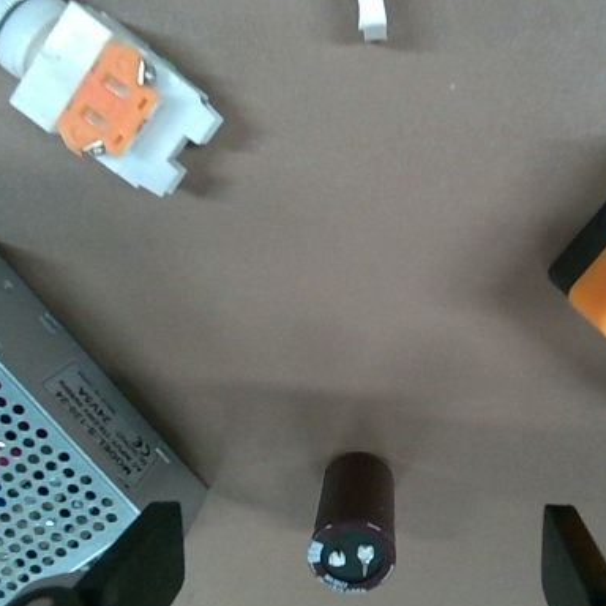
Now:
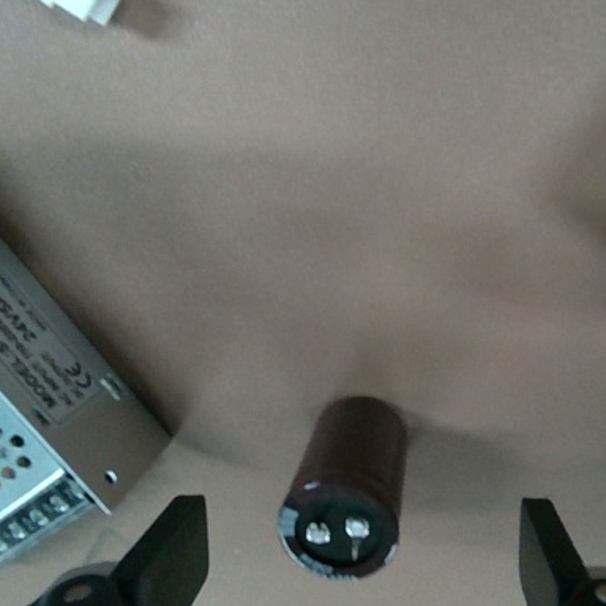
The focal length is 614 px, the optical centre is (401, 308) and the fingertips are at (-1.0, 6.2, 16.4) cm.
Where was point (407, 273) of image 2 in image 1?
[389, 362]
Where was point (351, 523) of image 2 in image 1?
[361, 550]
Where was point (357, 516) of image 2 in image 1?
[365, 544]
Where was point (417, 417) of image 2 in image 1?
[399, 465]
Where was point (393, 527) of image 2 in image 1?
[392, 551]
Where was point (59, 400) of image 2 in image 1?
[132, 468]
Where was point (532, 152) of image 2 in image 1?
[479, 274]
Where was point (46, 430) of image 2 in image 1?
[128, 492]
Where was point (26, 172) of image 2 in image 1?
[100, 294]
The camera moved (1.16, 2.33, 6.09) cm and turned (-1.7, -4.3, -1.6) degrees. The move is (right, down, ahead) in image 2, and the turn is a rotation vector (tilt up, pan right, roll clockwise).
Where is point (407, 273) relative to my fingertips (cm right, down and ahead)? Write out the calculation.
Match in image 1: (389, 362)
Lens distortion: small
With the camera's turn undone = (389, 362) rotated by (1.7, 4.3, 1.6) degrees = (434, 344)
Parallax in y = 344 - 273 = 71 px
Pixels from centre = 344 - 308 = 36 px
Depth = (focal length · move down - pixels from centre · move ahead) / parallax = (614 · 2.33 - 36 · 6.09) / 71 = (1430.62 - 219.24) / 71 = 1211.38 / 71 = 17.1 cm
Right of the camera = (x - centre x) · depth / focal length = (407 - 401) · 17.1 / 614 = 0.2 cm
Down from the camera = (y - centre y) · depth / focal length = (273 - 308) · 17.1 / 614 = -1.0 cm
Offset = (right, down, depth) - fingertips = (0.2, -1.0, 17.1) - (-1.0, 6.2, 16.4) = (1.2, -7.2, 0.7) cm
Between the fingers? no
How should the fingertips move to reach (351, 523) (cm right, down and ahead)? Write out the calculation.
Match in image 1: (361, 550)
Lens distortion: small
With the camera's turn undone = (361, 550) rotated by (1.7, 4.3, 1.6) degrees = (401, 528)
Parallax in x = 401 - 351 = 50 px
Pixels from centre = 401 - 401 = 0 px
Depth = (focal length · move right - pixels from centre · move ahead) / parallax = (614 · 1.16 - 0 · 6.09) / 50 = (712.24 - 0) / 50 = 712.24 / 50 = 14.2 cm
Right of the camera = (x - centre x) · depth / focal length = (351 - 401) · 14.2 / 614 = -1.2 cm
Down from the camera = (y - centre y) · depth / focal length = (523 - 308) · 14.2 / 614 = 5.0 cm
Offset = (right, down, depth) - fingertips = (-1.2, 5.0, 14.2) - (-1.0, 6.2, 16.4) = (-0.2, -1.2, -2.2) cm
Between the fingers? maybe
